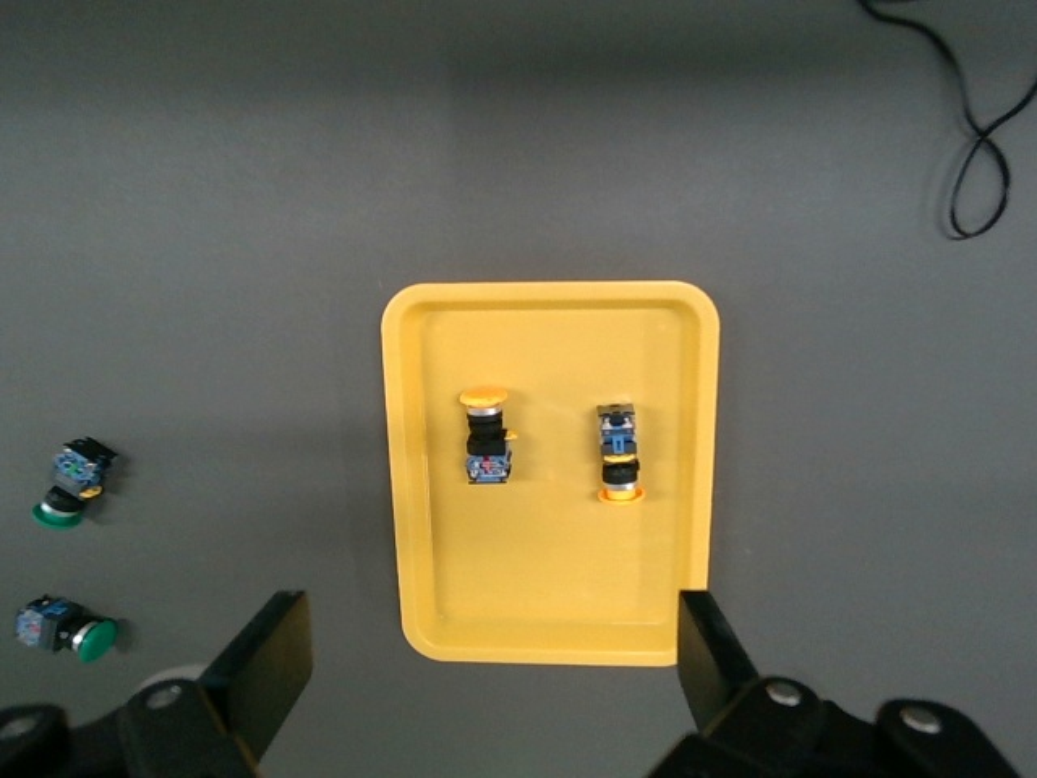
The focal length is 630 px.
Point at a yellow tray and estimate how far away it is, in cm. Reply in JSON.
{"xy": [524, 568], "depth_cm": 56.8}
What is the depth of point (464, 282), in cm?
52.0
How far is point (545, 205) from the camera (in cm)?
50.2
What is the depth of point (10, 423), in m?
0.578
